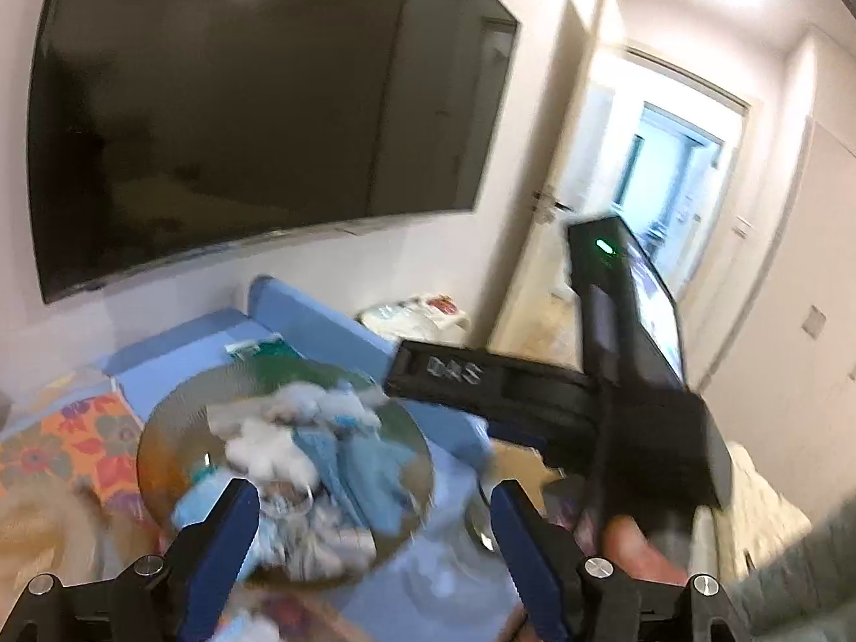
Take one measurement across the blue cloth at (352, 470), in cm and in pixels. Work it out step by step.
Real size ≈ 7.4 cm
Edge pixels: (349, 517), (356, 431)
Size in the image = sqrt((356 - 349)^2 + (517 - 431)^2) = 86 px
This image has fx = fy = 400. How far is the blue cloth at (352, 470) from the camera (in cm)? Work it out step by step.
Distance from the camera = focal length * real size / size in the image = 400 * 7.4 / 86 = 34.4 cm
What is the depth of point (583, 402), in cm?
11.6
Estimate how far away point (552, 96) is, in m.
1.188
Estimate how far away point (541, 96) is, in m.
1.121
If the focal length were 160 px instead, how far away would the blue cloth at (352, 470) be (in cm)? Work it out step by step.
Distance from the camera = focal length * real size / size in the image = 160 * 7.4 / 86 = 13.8 cm
